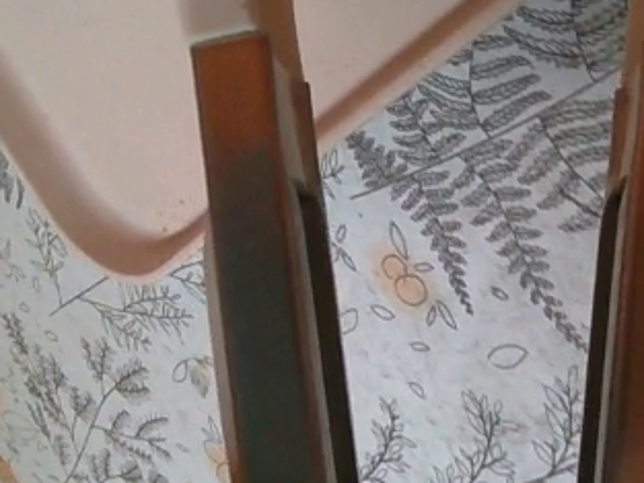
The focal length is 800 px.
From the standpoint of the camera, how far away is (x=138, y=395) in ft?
0.92

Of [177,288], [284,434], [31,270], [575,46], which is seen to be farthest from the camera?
[31,270]

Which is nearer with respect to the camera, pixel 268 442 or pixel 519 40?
pixel 268 442

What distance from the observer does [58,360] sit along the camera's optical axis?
0.31m

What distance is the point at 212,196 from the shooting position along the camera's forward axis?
76 millimetres

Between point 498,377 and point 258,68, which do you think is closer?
point 258,68

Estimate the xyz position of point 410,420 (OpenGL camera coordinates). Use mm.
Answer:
(22, -45, -199)

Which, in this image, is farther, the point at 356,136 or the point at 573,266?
the point at 356,136

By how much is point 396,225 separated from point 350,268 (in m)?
0.02

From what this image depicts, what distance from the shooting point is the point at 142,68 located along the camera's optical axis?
0.679 ft

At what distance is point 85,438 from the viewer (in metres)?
0.32

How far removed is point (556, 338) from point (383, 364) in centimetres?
5.1

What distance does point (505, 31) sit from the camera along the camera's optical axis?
143mm

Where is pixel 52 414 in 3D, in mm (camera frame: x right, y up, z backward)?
(-103, -67, -331)

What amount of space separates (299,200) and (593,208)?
0.09 metres

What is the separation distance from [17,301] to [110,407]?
0.170ft

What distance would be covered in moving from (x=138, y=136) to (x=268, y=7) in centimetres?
14.8

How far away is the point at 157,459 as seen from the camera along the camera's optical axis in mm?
291

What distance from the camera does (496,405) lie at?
0.18 meters

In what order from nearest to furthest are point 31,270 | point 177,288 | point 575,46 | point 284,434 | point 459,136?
point 284,434 < point 575,46 < point 459,136 < point 177,288 < point 31,270

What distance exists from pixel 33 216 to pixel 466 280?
0.537 feet

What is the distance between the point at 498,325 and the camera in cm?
16.9

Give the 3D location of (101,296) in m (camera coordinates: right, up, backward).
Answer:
(-0.069, -0.018, -0.270)
